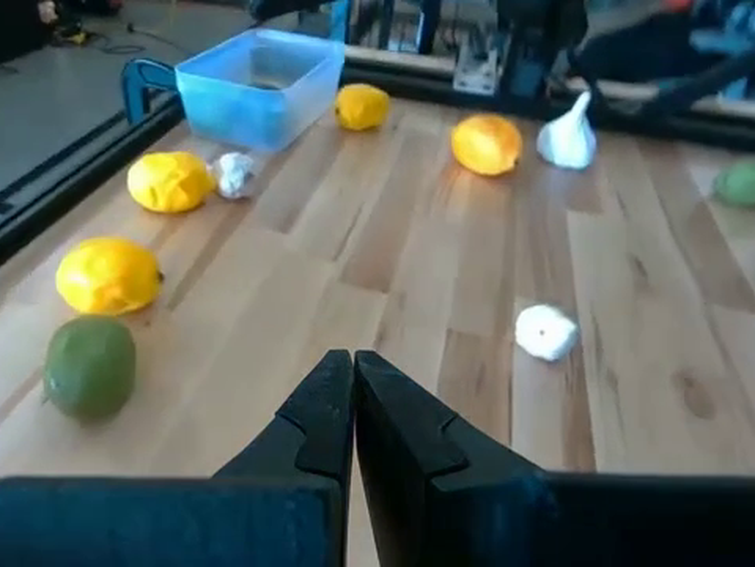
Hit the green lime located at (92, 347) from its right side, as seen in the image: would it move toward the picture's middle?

No

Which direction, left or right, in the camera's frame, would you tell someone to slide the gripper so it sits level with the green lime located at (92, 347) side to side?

Left

